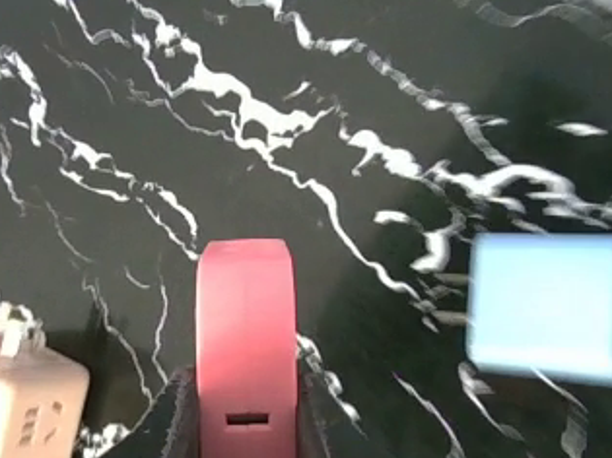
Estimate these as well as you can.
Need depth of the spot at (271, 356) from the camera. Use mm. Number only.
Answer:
131
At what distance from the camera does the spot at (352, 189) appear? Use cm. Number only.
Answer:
28.6
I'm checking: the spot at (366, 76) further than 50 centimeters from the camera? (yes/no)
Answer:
no
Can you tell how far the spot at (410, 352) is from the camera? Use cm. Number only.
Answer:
27.1
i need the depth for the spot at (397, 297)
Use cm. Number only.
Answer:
27.5
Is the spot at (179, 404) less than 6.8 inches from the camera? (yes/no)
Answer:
yes
